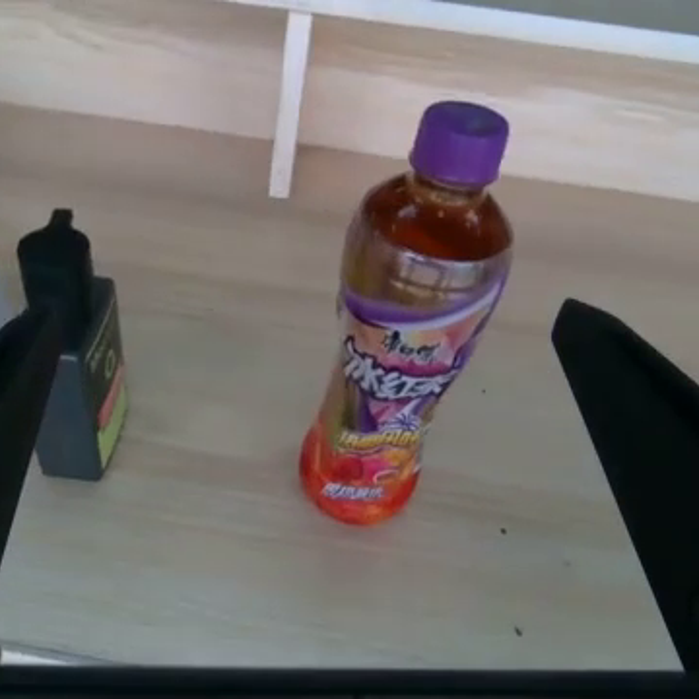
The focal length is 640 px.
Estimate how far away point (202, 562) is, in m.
0.332
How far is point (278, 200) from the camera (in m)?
0.562
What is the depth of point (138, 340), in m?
0.437
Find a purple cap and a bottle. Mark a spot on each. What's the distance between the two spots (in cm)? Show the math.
Purple cap: pixel (465, 129), depth: about 20.2 cm
Bottle: pixel (426, 259), depth: about 21.5 cm
Difference across the image: about 4.1 cm
Depth difference = 21.5 - 20.2 = 1.3 cm
Total distance = sqrt(difference across the image^2 + depth difference^2) = sqrt(4.1^2 + 1.3^2) = 4.3 cm
